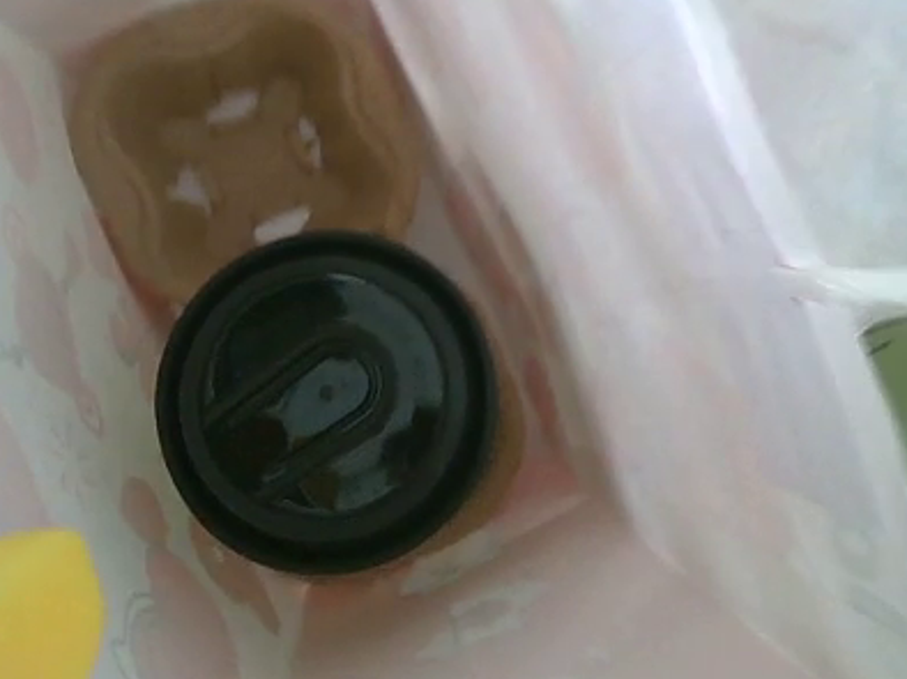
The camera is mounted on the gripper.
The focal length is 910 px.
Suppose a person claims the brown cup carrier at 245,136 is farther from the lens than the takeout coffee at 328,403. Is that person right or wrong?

Right

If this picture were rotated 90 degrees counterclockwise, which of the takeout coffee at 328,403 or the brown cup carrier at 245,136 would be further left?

The brown cup carrier

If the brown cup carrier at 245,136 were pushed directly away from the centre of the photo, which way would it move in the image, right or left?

Left

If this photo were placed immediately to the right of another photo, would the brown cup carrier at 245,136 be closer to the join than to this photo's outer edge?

Yes

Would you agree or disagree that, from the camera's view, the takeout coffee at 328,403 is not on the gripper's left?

Disagree

